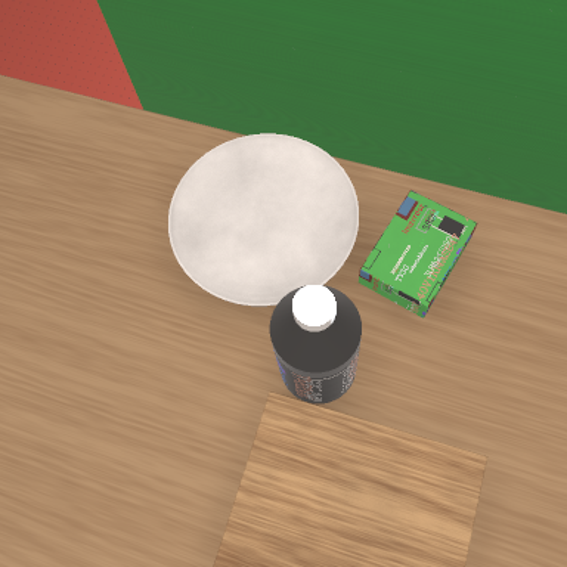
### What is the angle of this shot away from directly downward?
21 deg

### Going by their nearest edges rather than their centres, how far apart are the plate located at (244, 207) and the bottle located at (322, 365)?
2.7 centimeters

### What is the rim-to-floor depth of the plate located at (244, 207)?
1.5 centimeters

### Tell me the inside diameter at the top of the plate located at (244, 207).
18.2 centimeters

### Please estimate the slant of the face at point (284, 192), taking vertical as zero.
90 deg

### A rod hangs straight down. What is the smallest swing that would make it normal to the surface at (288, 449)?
0 deg

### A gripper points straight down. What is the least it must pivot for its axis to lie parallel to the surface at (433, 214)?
90 deg

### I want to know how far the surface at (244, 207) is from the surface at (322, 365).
24.0 centimeters

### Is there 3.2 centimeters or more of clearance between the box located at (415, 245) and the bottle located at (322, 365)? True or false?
true

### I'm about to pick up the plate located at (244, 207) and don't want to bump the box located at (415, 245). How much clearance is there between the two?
1.8 centimeters

